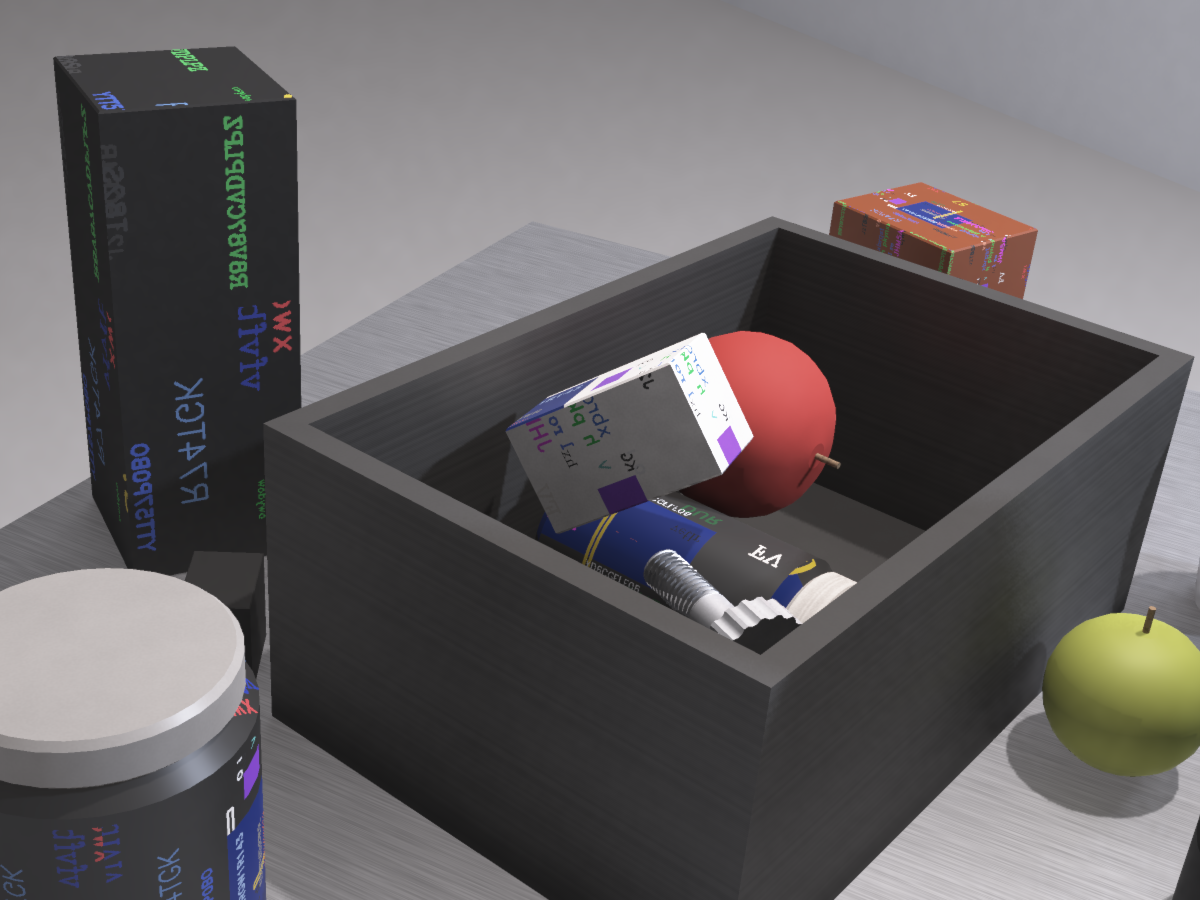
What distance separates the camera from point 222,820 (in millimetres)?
423

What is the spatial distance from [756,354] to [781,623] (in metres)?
0.124

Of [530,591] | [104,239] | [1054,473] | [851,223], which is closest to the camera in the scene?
[530,591]

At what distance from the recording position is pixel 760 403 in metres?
0.597

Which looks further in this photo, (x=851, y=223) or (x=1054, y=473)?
(x=851, y=223)

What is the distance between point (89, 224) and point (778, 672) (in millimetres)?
331

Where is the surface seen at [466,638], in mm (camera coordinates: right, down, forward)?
(-41, 58, 489)

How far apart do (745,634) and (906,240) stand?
0.298 meters

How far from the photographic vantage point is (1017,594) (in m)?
0.555

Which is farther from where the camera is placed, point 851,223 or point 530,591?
point 851,223

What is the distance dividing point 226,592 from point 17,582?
0.381ft

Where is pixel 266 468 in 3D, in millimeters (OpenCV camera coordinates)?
(-110, 6, 527)

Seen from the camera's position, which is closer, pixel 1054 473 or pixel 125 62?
pixel 1054 473

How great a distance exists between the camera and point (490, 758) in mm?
502

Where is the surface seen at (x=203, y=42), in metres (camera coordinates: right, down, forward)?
(-1.003, -1.030, 4.026)

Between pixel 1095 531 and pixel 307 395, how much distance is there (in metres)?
0.393

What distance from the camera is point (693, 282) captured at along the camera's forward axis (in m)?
0.678

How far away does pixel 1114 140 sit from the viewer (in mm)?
3731

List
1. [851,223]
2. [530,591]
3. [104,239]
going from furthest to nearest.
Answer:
[851,223] → [104,239] → [530,591]

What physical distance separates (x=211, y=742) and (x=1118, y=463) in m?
0.353

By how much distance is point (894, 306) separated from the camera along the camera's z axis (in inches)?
27.30

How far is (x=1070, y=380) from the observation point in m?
0.652

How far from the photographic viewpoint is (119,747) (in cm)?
39.2
